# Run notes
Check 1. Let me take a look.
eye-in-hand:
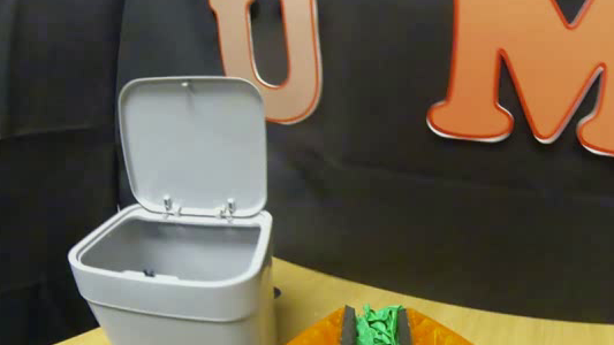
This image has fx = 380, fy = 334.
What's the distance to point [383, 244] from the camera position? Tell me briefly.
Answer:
Somewhere near 24.8 in.
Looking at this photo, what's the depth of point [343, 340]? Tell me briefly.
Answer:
Depth: 4.7 in.
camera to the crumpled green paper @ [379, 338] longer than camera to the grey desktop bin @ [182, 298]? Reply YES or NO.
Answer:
NO
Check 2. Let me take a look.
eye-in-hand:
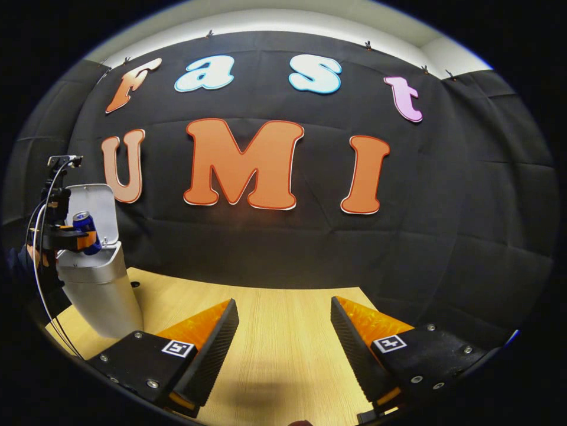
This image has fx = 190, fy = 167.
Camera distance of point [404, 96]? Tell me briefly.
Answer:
Close to 20.1 in.
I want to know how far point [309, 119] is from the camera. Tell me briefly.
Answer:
Roughly 20.2 in from the viewpoint.
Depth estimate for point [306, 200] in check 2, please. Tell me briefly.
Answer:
It's roughly 22.7 in from the lens.
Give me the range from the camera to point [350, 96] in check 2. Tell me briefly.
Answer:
It's roughly 19.7 in from the lens.
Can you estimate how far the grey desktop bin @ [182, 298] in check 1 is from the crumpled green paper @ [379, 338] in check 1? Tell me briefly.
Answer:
Best guess: 8.3 in.
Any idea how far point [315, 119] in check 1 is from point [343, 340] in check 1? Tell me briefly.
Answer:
Roughly 20.3 in in a straight line.
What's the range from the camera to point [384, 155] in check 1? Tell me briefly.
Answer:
Looks like 21.9 in.
